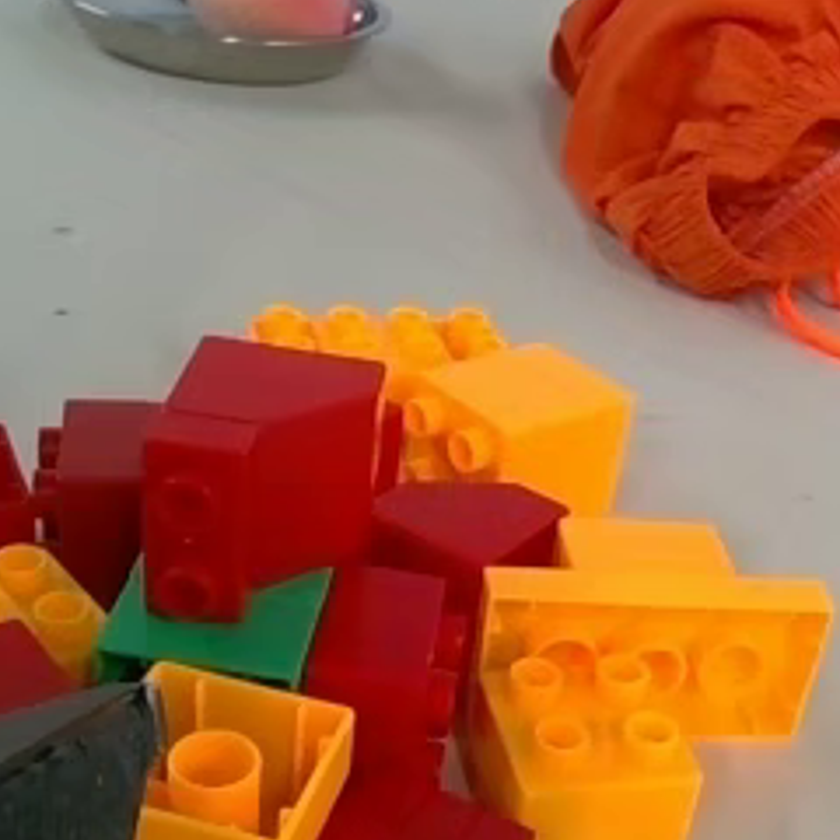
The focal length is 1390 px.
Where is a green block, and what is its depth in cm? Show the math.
Pixel: (257, 649)
Edges: (110, 622), (313, 630)
Size in pixels = sqrt((313 - 110)^2 + (630 - 622)^2) = 203 px
True size ≈ 2.9 cm
Depth = focal length * true size / size in pixels = 1390 * 2.9 / 203 = 19.9 cm
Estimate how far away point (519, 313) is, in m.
0.395
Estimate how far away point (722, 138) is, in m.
0.430
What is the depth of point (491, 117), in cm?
55.8
